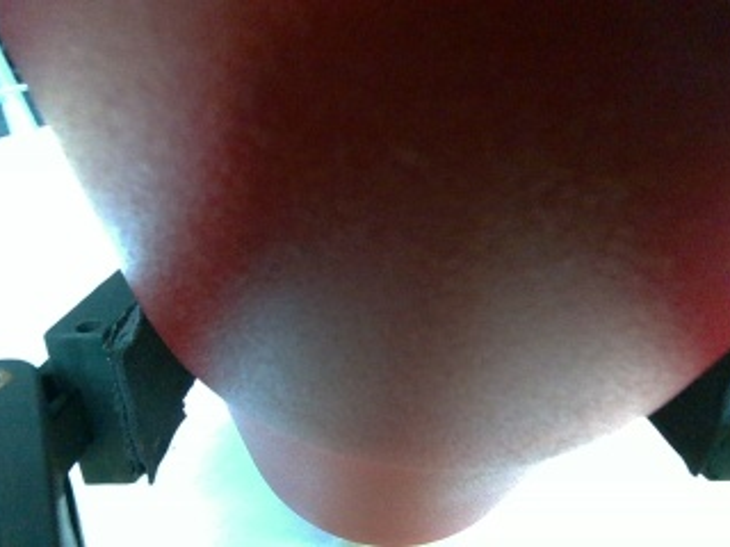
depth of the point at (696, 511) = 6.4in.
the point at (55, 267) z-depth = 9.1in.
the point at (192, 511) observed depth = 6.0in.
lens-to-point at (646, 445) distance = 7.1in.
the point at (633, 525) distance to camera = 6.3in.
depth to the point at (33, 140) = 12.0in.
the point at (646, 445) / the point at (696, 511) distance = 1.0in.
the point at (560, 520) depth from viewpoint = 6.3in.
